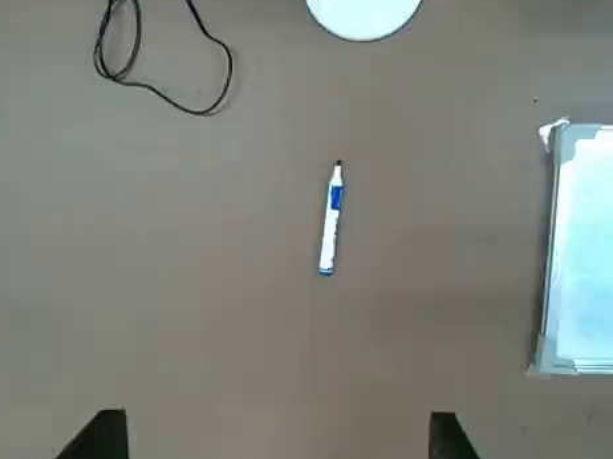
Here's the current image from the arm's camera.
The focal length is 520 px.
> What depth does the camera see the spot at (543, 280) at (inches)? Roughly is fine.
24 in
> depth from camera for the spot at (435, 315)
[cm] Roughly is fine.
63 cm
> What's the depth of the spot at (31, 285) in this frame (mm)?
647 mm
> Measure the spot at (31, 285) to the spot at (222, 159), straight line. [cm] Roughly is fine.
29 cm
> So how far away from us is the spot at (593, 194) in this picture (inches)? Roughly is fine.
23 in
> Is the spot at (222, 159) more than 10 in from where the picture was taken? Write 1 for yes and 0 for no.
1
